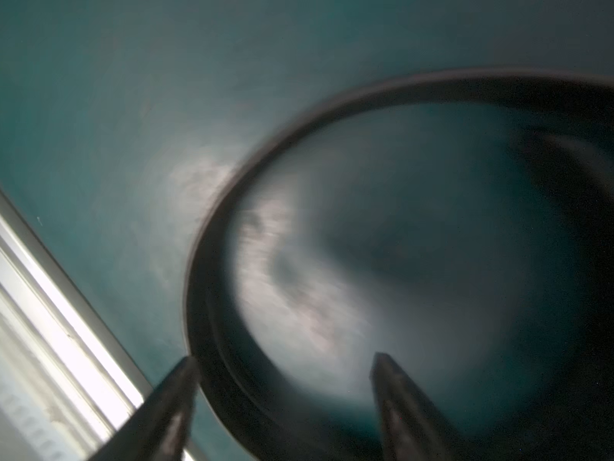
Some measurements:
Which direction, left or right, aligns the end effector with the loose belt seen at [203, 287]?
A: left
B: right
A
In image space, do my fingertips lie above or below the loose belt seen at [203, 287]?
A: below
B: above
A
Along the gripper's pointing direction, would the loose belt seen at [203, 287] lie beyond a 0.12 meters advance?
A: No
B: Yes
A
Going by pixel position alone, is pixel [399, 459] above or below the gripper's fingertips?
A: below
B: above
A
